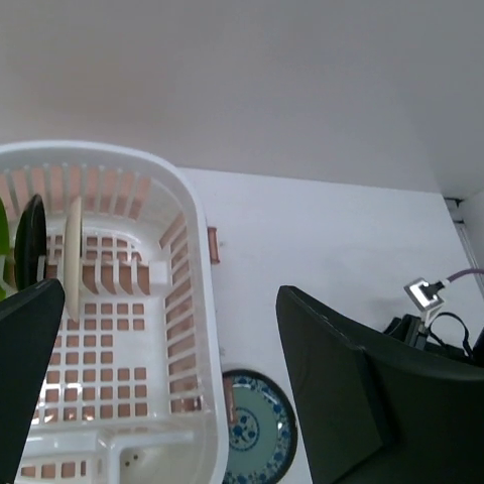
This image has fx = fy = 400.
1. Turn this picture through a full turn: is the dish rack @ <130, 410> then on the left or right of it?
left
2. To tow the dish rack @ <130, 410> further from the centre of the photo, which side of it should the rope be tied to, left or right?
left
